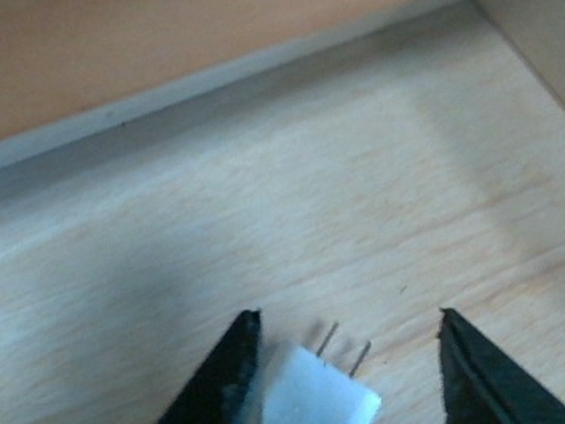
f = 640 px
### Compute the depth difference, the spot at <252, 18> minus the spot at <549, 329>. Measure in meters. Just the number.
-0.101

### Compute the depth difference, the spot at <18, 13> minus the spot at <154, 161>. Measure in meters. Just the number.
-0.144

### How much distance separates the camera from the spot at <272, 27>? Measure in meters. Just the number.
0.150

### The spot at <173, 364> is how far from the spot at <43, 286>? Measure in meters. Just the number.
0.056

